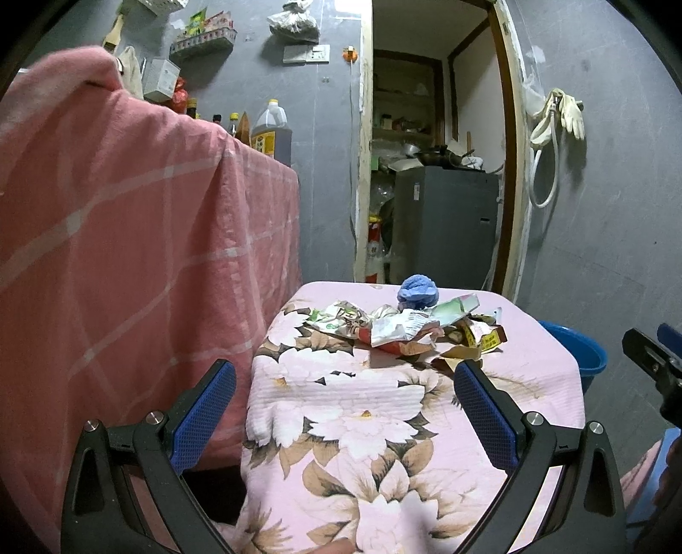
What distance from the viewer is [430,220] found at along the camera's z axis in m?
1.286

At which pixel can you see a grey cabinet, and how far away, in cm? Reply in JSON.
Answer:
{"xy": [443, 221], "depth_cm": 129.3}

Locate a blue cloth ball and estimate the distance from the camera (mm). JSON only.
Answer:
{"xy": [417, 291], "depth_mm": 374}

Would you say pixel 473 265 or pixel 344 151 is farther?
pixel 473 265

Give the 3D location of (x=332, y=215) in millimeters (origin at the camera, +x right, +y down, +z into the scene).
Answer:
(-35, -255, 903)

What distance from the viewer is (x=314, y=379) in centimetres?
25.2

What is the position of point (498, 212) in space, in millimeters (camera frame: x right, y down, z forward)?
(916, -438, 1297)

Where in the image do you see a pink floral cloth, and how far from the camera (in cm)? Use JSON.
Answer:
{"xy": [366, 408], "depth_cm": 23.4}

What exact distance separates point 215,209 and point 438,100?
2387 mm

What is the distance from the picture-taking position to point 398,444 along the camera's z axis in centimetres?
19.0

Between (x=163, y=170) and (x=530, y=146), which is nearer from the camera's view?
(x=163, y=170)

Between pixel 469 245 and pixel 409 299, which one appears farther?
pixel 469 245

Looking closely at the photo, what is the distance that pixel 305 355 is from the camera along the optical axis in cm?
29.4

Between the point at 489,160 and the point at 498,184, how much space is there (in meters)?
0.248

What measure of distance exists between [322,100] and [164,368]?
0.925m

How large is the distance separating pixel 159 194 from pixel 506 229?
1284mm

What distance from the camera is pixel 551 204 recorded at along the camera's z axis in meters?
0.838

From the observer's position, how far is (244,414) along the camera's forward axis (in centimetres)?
24.6

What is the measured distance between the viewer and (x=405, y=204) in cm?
150.1

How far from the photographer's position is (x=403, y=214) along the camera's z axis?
155.5 cm
